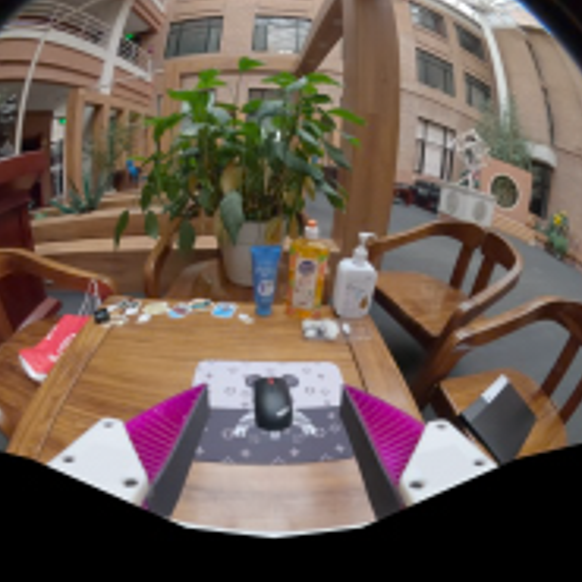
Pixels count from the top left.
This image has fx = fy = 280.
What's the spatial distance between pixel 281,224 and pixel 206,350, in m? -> About 0.629 meters, straight-line.
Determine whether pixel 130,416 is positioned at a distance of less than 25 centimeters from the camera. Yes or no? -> no
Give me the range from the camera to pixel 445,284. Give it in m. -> About 1.304 meters.
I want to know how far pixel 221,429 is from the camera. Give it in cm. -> I'd estimate 35.0 centimeters.
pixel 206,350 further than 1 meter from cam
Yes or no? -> no
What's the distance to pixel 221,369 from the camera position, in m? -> I'd say 0.458 meters.
